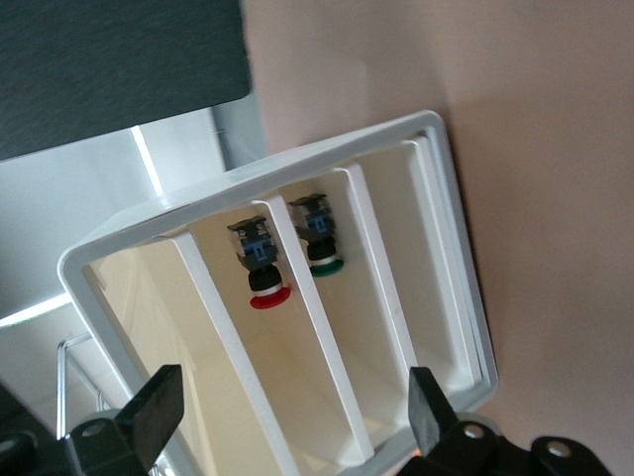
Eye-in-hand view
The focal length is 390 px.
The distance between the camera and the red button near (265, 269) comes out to 13.3 inches.
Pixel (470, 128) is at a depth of 11.8 inches.
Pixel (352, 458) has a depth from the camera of 13.5 inches.
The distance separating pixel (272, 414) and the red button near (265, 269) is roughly 4.6 inches.
